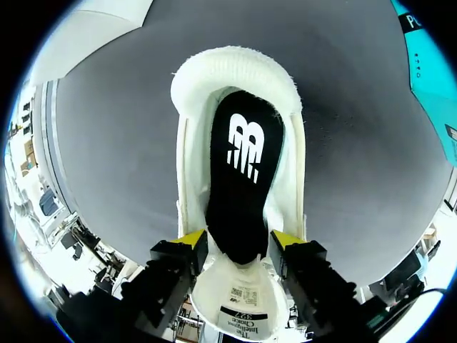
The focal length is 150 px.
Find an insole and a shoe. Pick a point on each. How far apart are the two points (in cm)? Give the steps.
Insole: pixel (248, 128), depth ≈ 11.3 cm
Shoe: pixel (240, 146), depth ≈ 12.1 cm
Difference across the image ≈ 1.4 cm
Depth difference = 12.1 − 11.3 = 0.8 cm
Total distance = √(difference across the image² + depth difference²) = √(1.4² + 0.8²) = 1.6 cm
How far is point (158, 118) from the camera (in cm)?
15.5
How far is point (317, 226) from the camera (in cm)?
20.3
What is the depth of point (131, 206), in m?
0.239
